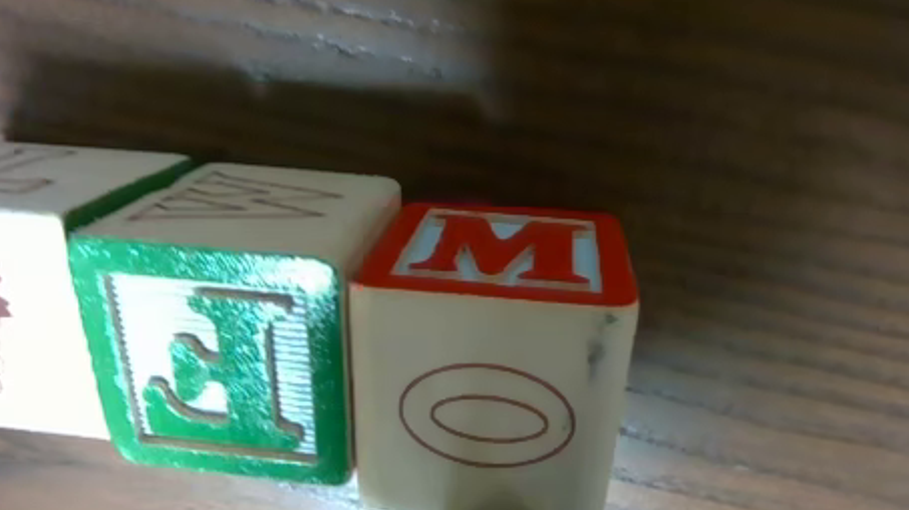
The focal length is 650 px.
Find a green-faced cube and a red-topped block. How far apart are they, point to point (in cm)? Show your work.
Green-faced cube: pixel (213, 270), depth: about 6.4 cm
Red-topped block: pixel (494, 294), depth: about 6.4 cm
Gap across the image: about 2.8 cm
Depth gap = 6.4 - 6.4 = 0.0 cm
Straight-line distance = sqrt(gap across the image^2 + depth gap^2) = sqrt(2.8^2 + 0.0^2) = 2.8 cm
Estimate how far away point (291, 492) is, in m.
0.120
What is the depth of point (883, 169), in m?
0.084
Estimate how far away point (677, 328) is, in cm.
9.7
